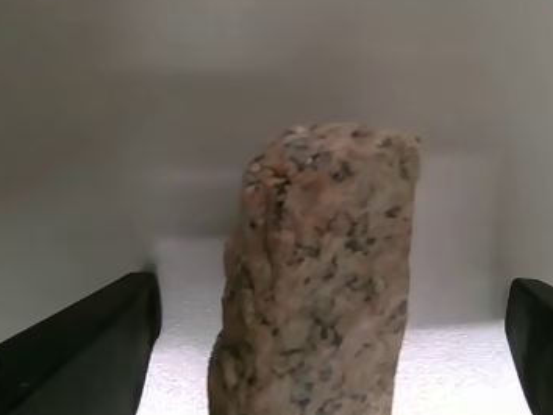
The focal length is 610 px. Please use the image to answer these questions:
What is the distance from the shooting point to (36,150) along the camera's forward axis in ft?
0.352

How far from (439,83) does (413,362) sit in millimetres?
54

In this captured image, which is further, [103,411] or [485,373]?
[485,373]

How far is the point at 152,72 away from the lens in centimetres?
10.7

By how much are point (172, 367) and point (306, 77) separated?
60mm

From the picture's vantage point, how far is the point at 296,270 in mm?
80

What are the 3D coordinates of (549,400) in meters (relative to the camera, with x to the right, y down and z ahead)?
(0.042, 0.029, 0.093)

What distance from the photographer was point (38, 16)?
104 mm

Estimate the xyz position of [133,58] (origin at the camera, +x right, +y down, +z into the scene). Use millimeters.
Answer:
(-25, -26, 106)

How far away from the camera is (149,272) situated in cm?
10.9

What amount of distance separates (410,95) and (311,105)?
18 mm

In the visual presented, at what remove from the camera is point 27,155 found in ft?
0.352

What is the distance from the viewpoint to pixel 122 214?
110 millimetres

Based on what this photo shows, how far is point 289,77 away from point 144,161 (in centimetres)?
3.0

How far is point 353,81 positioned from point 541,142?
3.7 centimetres

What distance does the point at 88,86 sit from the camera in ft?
0.349

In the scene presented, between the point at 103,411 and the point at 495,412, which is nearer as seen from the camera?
the point at 103,411

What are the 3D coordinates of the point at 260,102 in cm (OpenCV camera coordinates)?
(-0.3, -1.9, 10.8)

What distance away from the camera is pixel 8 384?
0.067 m

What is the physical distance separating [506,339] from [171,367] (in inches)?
2.44
